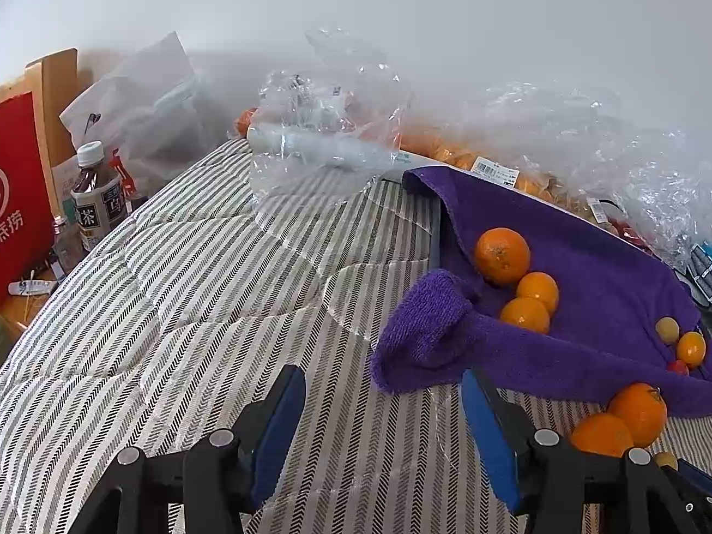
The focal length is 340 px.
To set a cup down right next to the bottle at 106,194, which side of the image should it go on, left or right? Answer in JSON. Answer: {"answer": "left"}
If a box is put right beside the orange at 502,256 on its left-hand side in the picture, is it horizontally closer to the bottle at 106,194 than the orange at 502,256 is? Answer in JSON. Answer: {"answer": "yes"}
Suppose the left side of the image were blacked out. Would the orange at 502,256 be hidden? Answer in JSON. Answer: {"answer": "no"}
